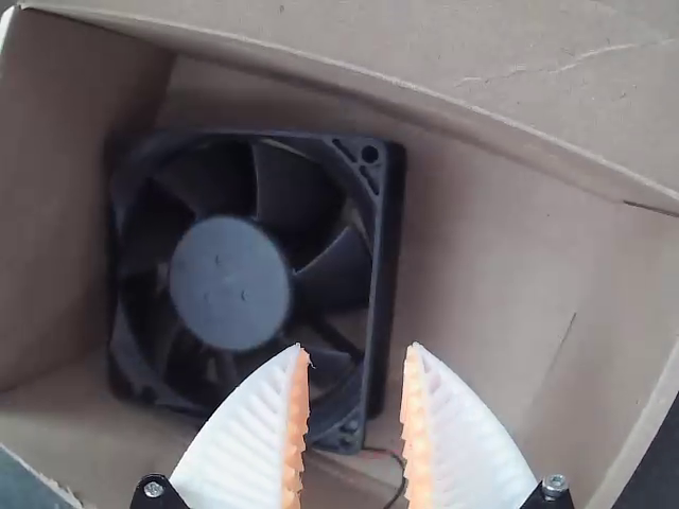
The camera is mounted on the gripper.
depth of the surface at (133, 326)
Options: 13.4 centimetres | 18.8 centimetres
18.8 centimetres
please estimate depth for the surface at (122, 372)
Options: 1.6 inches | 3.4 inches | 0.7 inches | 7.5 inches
7.5 inches
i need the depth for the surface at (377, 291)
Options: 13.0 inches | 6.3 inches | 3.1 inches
6.3 inches
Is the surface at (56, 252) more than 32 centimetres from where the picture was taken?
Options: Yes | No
No
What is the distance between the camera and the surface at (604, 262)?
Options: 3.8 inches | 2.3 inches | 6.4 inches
6.4 inches
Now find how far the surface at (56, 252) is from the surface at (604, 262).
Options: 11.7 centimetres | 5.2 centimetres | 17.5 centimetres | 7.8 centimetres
17.5 centimetres
